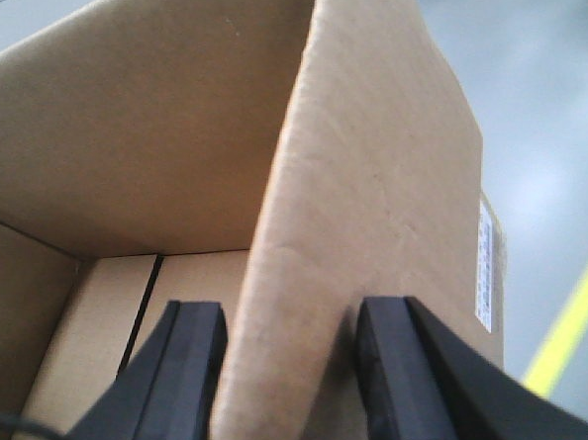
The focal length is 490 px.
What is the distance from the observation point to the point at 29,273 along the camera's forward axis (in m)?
0.408

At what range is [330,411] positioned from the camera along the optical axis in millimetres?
108

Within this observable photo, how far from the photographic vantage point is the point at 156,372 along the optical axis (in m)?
0.085

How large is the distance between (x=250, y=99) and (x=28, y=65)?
0.313ft

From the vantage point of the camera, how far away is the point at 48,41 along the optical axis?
18.9cm

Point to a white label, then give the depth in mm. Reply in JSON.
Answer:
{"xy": [485, 265], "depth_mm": 222}

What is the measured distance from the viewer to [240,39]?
0.172 m

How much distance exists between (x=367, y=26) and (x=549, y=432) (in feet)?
0.353

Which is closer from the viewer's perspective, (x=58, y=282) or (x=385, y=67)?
(x=385, y=67)

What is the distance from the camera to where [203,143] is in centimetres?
25.2

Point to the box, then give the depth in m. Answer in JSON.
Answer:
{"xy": [166, 128], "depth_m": 0.238}

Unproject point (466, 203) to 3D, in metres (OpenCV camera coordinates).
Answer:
(0.071, -0.007, 0.203)

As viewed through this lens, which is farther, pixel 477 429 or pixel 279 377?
pixel 279 377

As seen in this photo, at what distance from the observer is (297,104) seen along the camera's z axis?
112 mm

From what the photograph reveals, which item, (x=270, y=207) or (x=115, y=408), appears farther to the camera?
(x=270, y=207)

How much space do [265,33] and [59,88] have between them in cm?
10.3

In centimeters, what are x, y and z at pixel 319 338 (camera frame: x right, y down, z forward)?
(0.5, 2.5, 10.4)

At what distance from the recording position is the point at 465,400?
0.073 m

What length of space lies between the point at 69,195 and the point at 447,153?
10.42 inches
